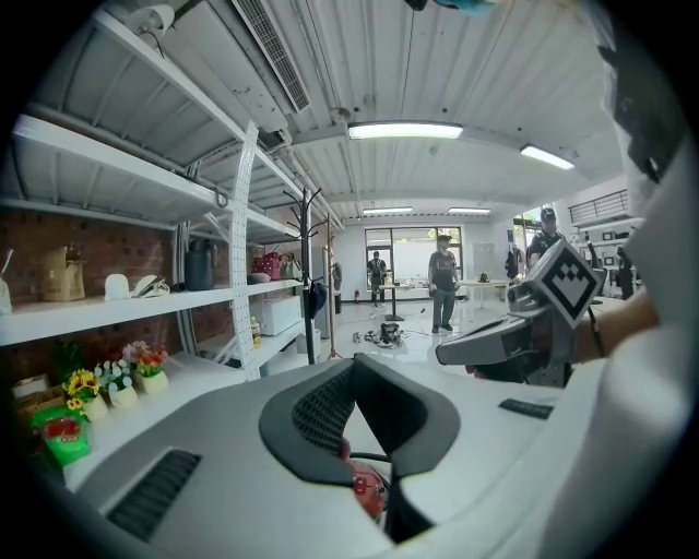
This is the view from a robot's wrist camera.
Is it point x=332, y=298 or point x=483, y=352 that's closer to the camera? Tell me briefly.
Should be point x=483, y=352.
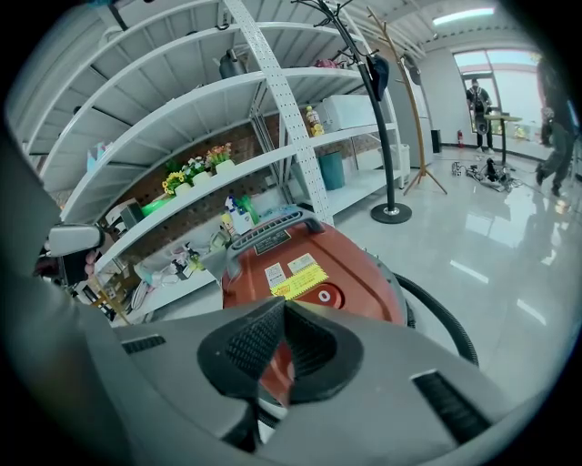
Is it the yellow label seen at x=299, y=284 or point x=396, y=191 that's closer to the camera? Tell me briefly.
Should be the yellow label seen at x=299, y=284.
